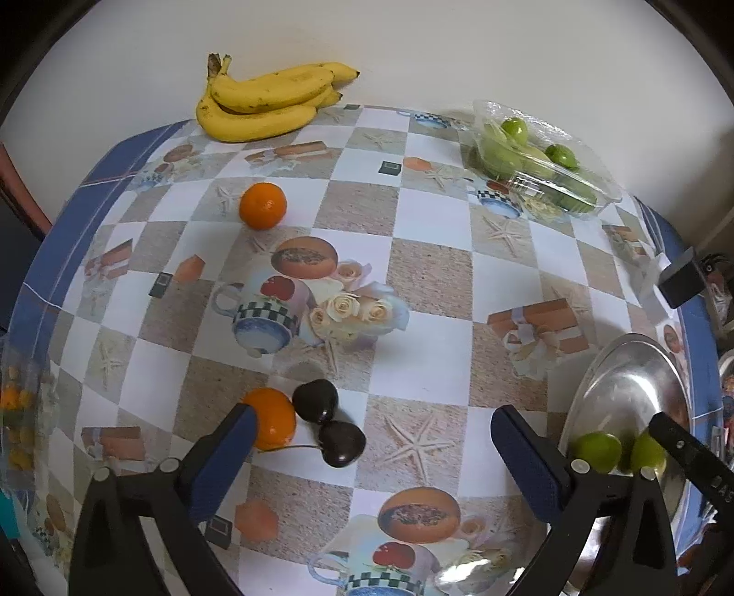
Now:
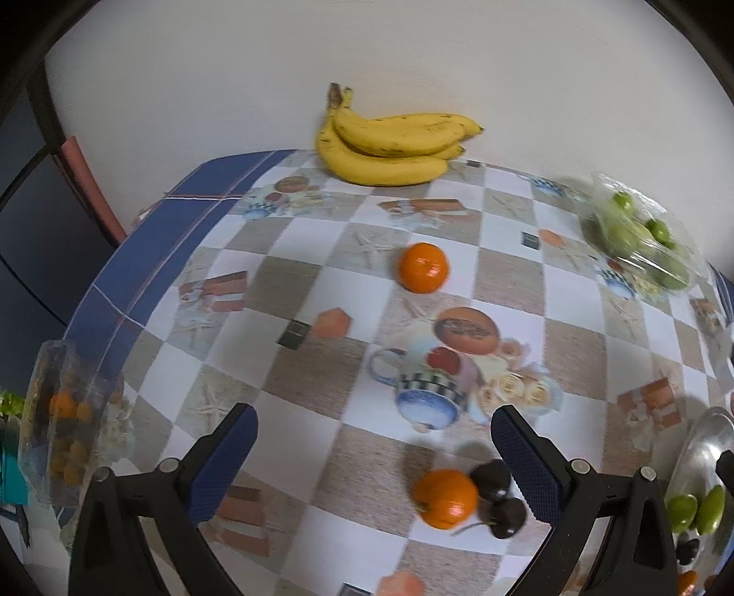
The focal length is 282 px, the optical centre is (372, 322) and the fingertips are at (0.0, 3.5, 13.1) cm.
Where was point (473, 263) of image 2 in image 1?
[321, 195]
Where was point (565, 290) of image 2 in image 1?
[422, 210]
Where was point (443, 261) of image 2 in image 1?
[281, 196]
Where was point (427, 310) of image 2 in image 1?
[268, 244]
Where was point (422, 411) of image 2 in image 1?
[255, 336]
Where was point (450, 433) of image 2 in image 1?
[281, 356]
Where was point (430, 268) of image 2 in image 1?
[264, 204]
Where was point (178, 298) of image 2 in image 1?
[83, 275]
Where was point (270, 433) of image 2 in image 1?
[143, 373]
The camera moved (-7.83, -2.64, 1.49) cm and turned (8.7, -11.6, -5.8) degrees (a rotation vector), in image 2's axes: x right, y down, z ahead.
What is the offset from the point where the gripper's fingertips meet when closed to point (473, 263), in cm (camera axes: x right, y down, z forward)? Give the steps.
Match in image 1: (321, 195)
Lens distortion: too large to triangulate
Depth ≈ 23.9 cm
Right of the camera ≈ 9.1 cm
Down from the camera ≈ -5.4 cm
Offset = (right, down, depth) − fingertips = (9.1, -5.4, 23.9) − (0.0, 3.5, 13.1) = (9.1, -8.9, 10.8) cm
Would closing now pinch that exact spot? no
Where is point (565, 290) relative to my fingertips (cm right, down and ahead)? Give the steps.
Match in image 1: (422, 210)
Lens distortion: too large to triangulate
Depth ≈ 21.5 cm
Right of the camera ≈ 17.8 cm
Down from the camera ≈ -3.0 cm
Offset = (right, down, depth) − fingertips = (17.8, -3.0, 21.5) − (0.0, 3.5, 13.1) = (17.8, -6.5, 8.4) cm
Would closing now pinch that exact spot? no
